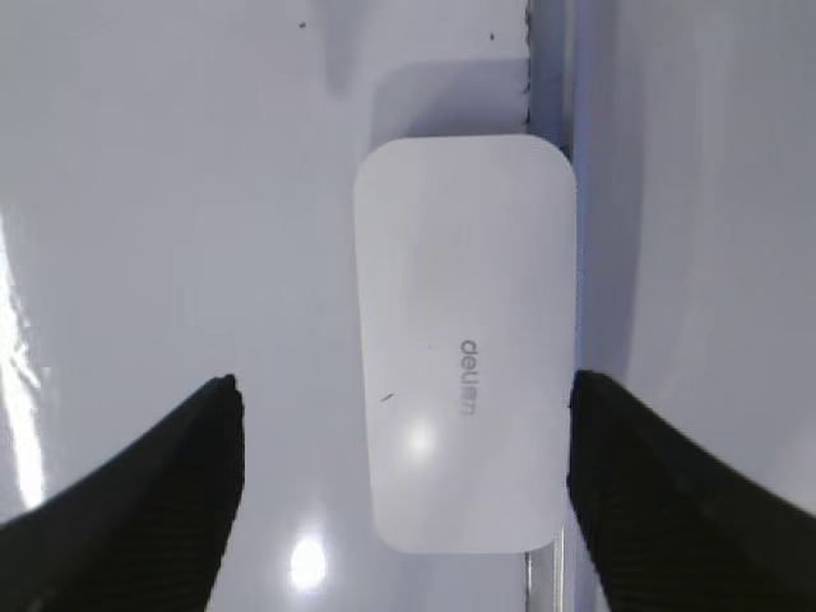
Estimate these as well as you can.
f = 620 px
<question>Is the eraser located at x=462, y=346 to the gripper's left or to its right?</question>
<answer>Should be right.</answer>
